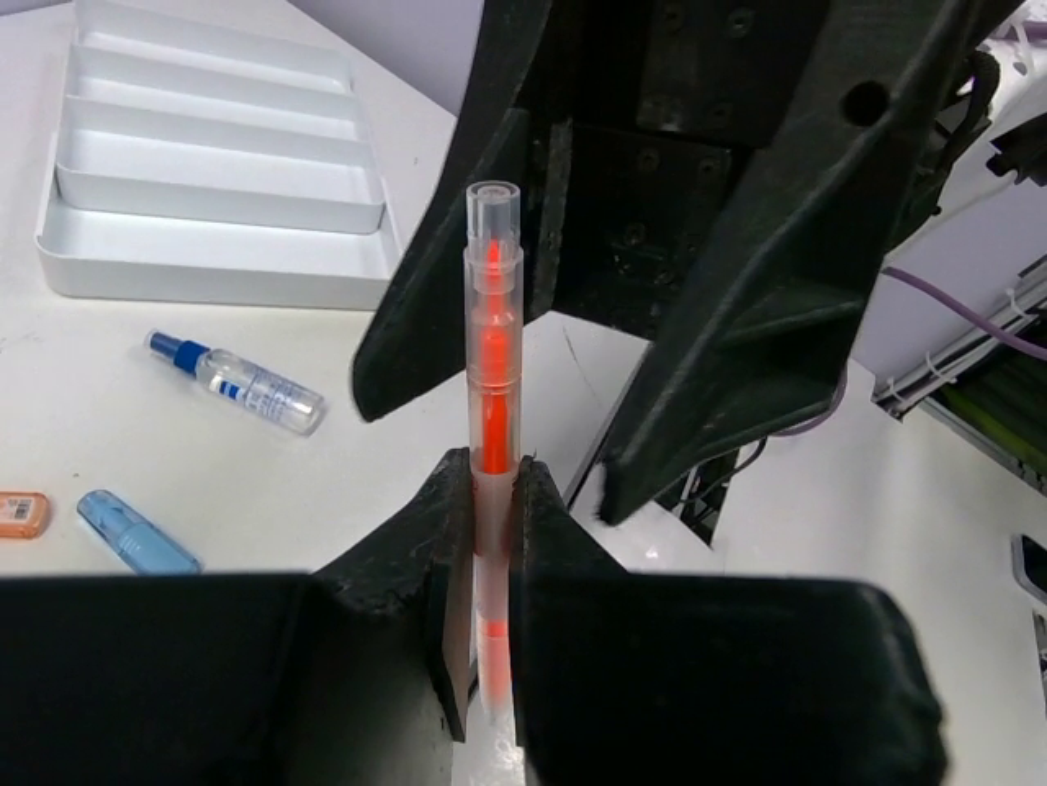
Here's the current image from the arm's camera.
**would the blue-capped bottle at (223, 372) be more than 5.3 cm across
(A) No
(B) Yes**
A

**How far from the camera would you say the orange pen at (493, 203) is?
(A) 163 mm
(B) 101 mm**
B

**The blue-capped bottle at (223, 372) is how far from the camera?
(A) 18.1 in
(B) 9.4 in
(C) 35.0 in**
A

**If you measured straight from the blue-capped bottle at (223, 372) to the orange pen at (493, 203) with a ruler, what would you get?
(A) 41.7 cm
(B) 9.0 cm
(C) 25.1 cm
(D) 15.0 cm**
A

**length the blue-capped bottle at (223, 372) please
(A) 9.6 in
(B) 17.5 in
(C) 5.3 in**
C

